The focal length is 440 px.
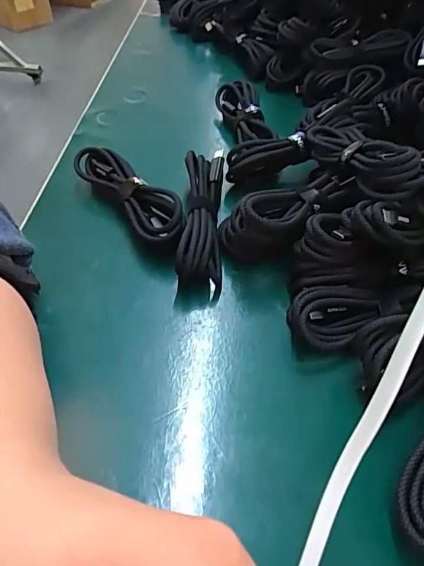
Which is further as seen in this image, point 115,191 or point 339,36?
point 339,36

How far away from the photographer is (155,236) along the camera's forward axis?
27.2 cm

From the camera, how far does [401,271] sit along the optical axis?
10.02 inches

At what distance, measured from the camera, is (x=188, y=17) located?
1.786 ft

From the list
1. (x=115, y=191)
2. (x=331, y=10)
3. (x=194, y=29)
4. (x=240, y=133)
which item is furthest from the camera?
(x=194, y=29)

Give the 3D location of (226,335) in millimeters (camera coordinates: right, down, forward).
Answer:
(8, 30, 247)

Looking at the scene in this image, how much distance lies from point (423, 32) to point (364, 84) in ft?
0.294

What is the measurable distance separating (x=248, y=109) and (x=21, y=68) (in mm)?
2038

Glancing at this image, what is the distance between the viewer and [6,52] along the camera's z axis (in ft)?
6.455

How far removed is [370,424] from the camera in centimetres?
12.4

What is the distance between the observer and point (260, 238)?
0.262 m

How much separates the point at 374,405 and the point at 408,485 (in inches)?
3.11

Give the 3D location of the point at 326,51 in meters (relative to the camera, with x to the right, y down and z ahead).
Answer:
(0.113, -0.229, 0.430)

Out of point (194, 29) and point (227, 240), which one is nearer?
point (227, 240)

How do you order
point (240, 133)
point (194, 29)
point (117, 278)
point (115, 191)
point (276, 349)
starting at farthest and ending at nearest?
point (194, 29), point (240, 133), point (115, 191), point (117, 278), point (276, 349)

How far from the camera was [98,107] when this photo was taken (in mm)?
413

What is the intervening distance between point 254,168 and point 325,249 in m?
0.108

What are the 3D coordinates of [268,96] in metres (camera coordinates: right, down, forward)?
(0.060, -0.197, 0.460)

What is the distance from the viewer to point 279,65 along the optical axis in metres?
0.444

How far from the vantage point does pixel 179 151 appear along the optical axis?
17.61 inches

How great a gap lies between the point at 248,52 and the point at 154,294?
32.3 cm

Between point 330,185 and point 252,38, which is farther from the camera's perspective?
point 252,38

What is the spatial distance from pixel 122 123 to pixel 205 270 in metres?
0.208
